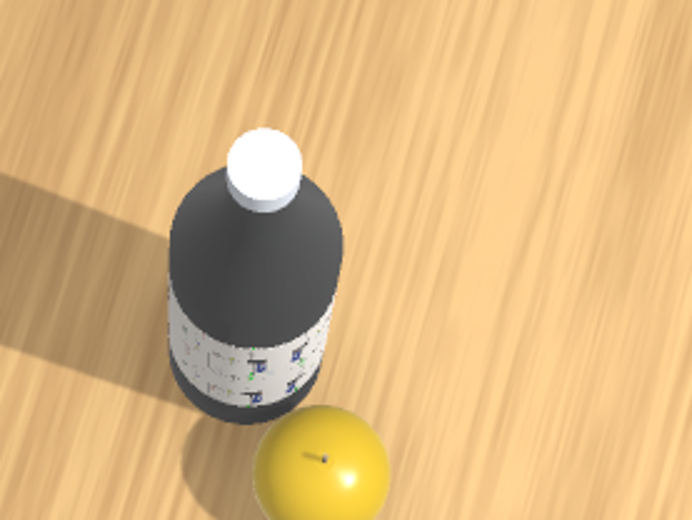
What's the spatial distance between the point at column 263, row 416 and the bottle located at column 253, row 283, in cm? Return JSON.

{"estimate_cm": 20}

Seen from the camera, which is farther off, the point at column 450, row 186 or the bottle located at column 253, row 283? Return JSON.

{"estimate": "point at column 450, row 186"}

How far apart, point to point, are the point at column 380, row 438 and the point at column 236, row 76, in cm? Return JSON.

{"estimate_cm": 21}

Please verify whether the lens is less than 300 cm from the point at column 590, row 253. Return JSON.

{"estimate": true}

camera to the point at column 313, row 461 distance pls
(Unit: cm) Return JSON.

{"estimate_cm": 145}

